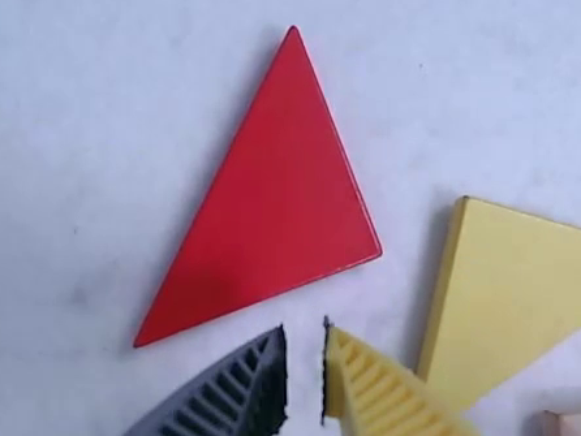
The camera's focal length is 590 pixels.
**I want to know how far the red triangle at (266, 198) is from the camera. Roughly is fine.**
0.15 meters

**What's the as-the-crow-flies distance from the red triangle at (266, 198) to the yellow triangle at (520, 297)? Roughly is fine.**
0.07 meters

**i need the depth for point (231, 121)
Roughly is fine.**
0.16 meters

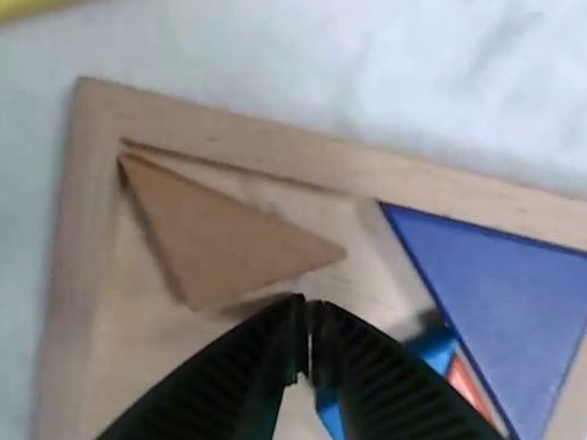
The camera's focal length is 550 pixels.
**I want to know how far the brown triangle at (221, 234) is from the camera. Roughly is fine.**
0.11 meters

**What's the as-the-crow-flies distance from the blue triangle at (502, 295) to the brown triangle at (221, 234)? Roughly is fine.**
0.06 meters

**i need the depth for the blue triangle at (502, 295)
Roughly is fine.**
0.11 meters

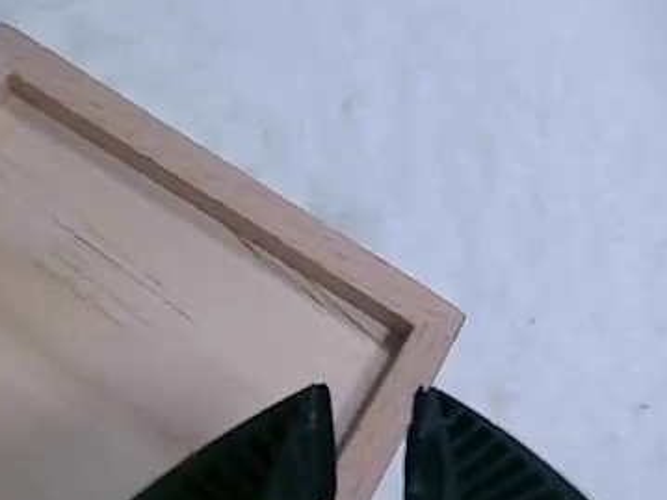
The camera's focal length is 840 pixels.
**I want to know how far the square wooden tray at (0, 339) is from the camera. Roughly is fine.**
0.17 meters

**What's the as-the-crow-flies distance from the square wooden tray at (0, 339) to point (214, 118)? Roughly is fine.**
0.07 meters

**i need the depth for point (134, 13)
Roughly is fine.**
0.21 meters

